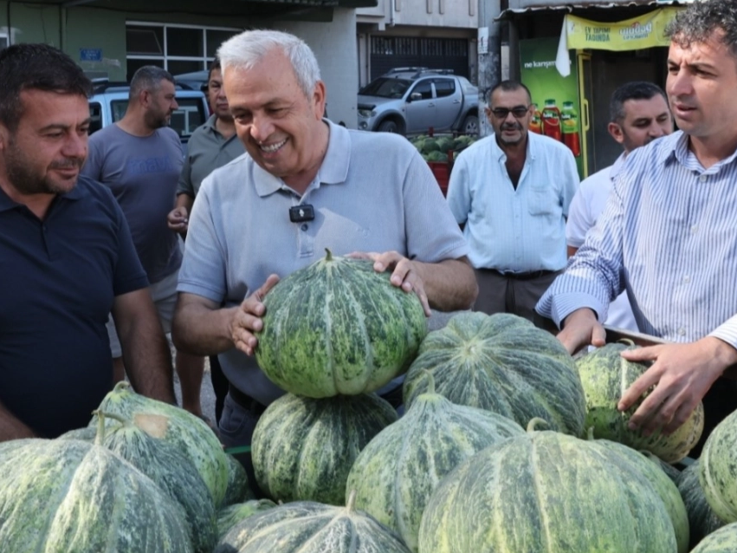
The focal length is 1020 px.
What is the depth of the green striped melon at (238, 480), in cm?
228.1
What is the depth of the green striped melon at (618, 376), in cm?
246.7
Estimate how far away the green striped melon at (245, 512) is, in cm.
200.8
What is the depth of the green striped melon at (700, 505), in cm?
217.0
